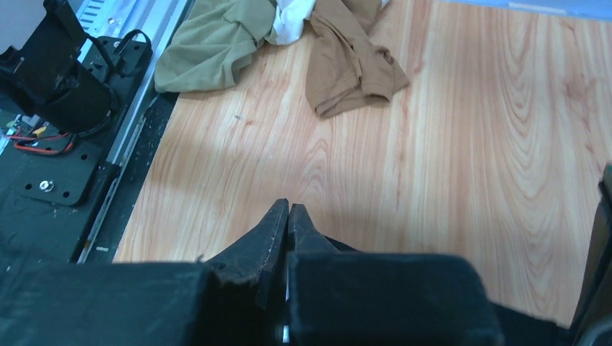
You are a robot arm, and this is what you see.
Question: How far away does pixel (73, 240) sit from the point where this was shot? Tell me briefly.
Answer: About 11.5 in from the camera.

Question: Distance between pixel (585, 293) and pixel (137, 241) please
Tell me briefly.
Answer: Approximately 12.7 in.

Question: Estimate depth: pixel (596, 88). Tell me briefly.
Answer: About 13.2 in.

